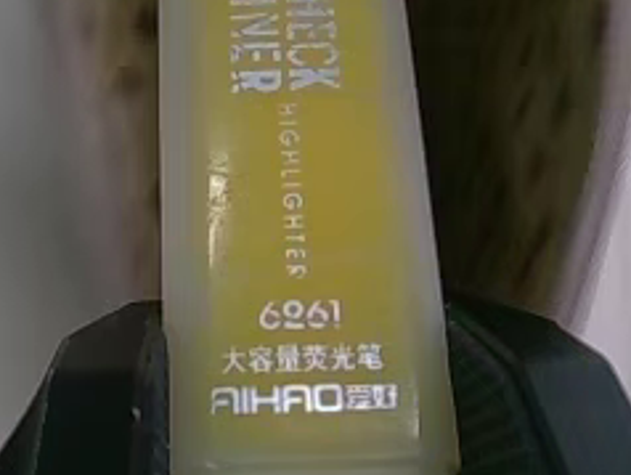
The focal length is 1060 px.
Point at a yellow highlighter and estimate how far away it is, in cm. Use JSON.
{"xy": [316, 452], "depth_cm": 8.5}
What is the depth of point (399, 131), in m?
0.097
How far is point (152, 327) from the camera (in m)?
0.090
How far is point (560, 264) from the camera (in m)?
0.116
